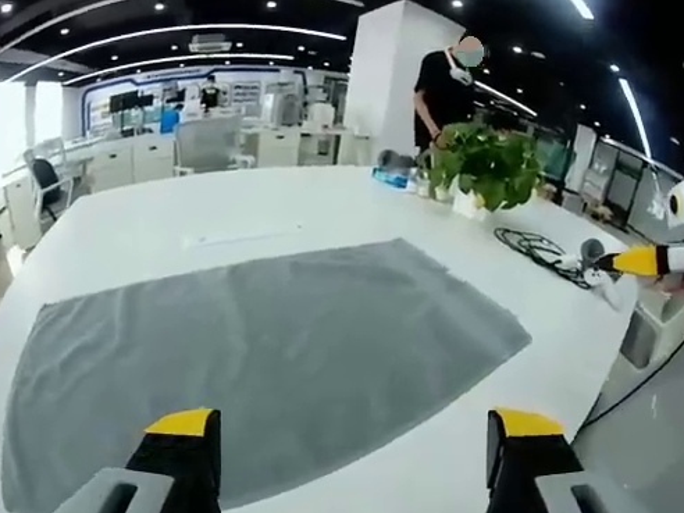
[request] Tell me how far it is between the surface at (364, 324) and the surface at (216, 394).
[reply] roughly 197 mm
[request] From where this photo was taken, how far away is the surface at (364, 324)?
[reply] roughly 360 mm
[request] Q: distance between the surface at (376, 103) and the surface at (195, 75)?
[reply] roughly 4166 mm
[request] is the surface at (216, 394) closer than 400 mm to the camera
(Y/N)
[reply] Y
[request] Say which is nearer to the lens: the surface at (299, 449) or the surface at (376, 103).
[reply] the surface at (299, 449)
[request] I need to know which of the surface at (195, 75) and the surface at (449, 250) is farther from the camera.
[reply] the surface at (195, 75)
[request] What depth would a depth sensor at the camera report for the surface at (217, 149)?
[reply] roughly 2196 mm
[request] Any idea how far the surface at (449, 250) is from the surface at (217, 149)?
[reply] roughly 2228 mm
